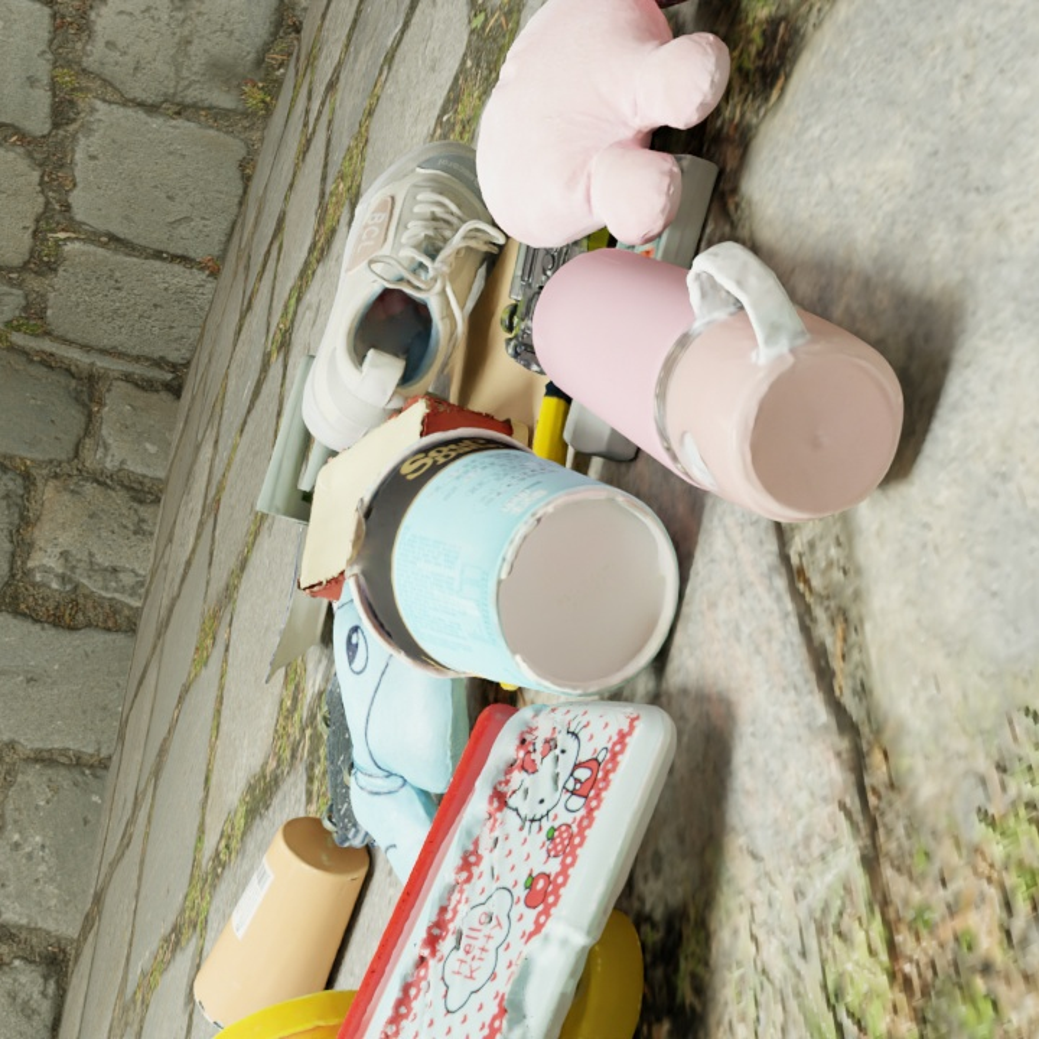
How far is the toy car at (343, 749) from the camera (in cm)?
81.2
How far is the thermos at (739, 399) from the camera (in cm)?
45.7
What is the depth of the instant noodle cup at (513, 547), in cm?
53.3
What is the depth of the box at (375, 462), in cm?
72.9
